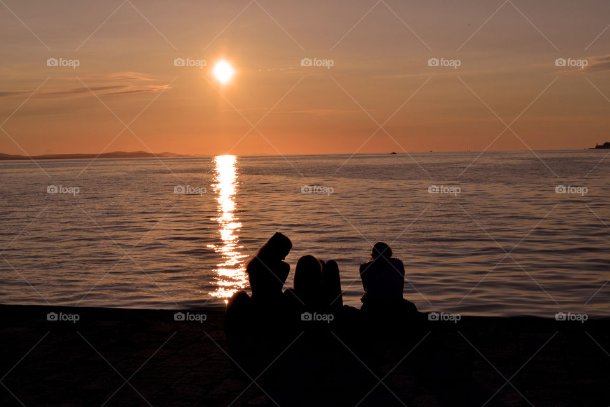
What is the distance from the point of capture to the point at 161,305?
1152 centimetres

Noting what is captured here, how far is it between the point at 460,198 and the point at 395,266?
108 ft

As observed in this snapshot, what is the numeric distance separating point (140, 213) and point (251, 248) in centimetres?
1370

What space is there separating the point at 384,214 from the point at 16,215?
2012 centimetres

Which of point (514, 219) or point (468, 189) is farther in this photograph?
point (468, 189)

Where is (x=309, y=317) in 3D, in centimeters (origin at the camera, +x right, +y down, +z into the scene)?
(5, 128, 634)

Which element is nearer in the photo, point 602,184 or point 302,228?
point 302,228

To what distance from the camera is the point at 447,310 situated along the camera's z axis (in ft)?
35.1

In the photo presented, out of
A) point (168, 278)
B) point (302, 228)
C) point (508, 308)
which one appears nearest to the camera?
point (508, 308)

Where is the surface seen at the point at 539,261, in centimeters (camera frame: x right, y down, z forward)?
(660, 163, 1581)

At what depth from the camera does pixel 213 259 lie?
671 inches

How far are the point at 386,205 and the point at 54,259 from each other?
20893 millimetres

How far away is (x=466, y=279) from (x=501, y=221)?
1232 cm

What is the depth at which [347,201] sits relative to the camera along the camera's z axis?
3719 centimetres

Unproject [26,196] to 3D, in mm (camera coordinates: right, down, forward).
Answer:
(-22335, -535, 45125)

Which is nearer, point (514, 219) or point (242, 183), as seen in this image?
point (514, 219)

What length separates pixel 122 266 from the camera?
16094mm

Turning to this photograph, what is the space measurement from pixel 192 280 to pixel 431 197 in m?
27.9

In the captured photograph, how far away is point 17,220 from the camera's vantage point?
28641 millimetres

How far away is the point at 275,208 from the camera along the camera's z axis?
33.4m

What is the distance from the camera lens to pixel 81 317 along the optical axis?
24.5 feet

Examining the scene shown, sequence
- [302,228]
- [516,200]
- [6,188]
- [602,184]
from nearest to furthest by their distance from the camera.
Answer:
[302,228]
[516,200]
[602,184]
[6,188]

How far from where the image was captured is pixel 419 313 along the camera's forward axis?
6.65 meters
